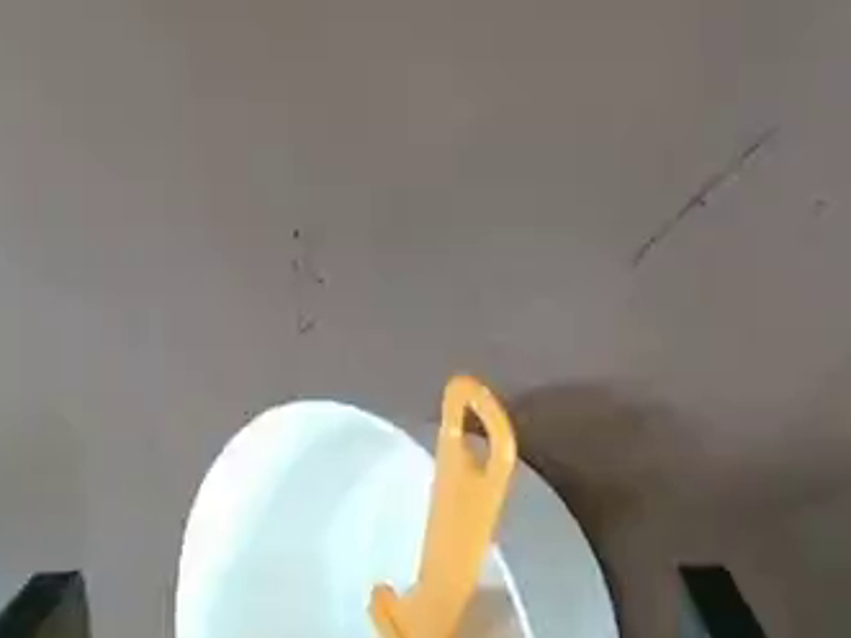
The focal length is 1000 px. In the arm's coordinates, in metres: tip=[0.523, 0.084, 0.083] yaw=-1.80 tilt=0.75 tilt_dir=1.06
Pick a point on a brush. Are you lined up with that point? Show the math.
Brush: pixel (448, 556)
Spot straight below the gripper: (666, 495)
Error right in the image ~ -0.025 m
Error up in the image ~ -0.009 m
Image right, in the arm's axes = (cos(yaw), sin(yaw)) = (cos(-1.80), sin(-1.80)) = (-0.227, -0.974)
Image up, in the arm's axes = (-sin(yaw), cos(yaw)) = (0.974, -0.227)
Move = error right * image right + error up * image up = -0.025 * (-0.227, -0.974) + (-0.009) * (0.974, -0.227) = (-0.003, 0.026) m
New position = tip + move = (0.523, 0.084) + (-0.003, 0.026) = (0.520, 0.110) m
Length of the move = sqrt((-0.003)**2 + 0.026**2) = 0.026 m
Lined up (within 0.02 m)? 0.026 >= 0.02, so no
